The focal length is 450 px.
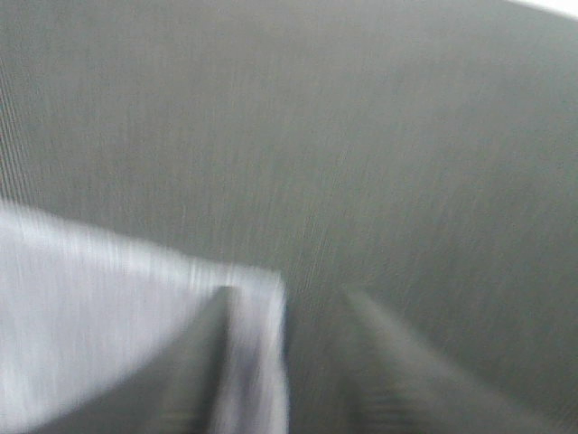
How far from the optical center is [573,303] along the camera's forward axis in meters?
0.203
